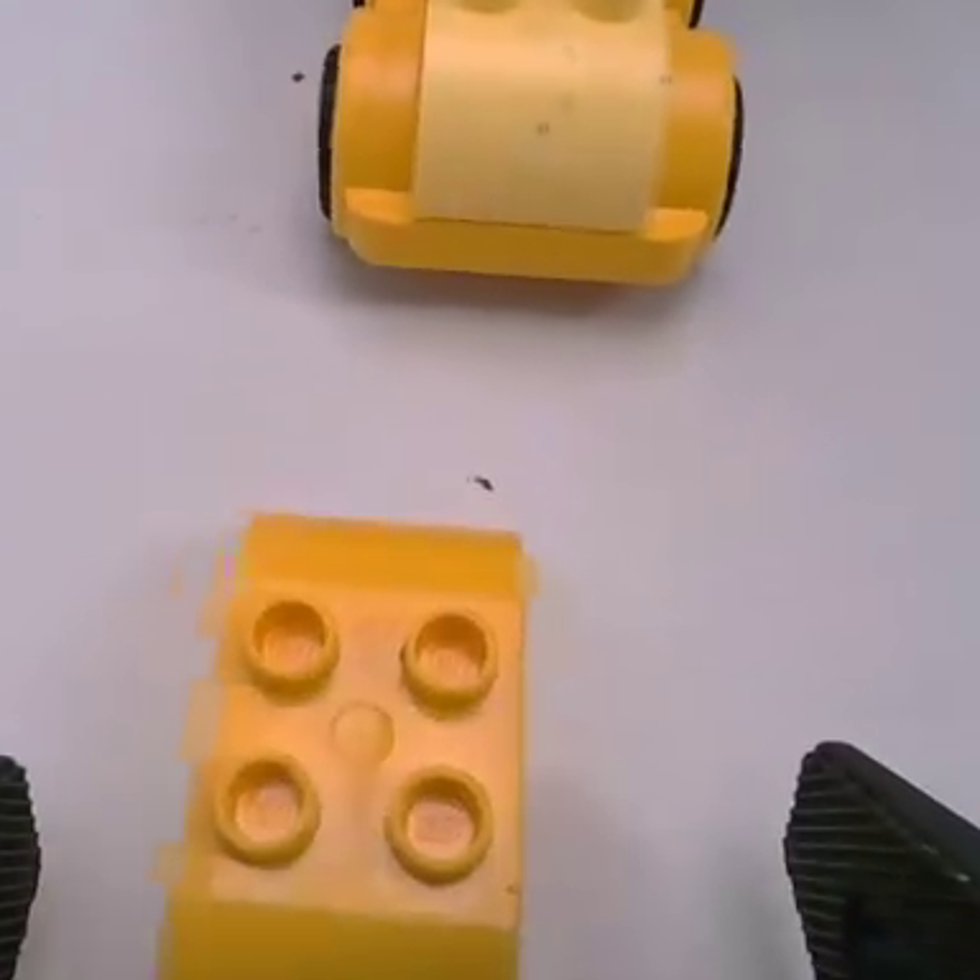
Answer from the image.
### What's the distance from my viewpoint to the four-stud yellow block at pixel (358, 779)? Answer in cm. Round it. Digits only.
9

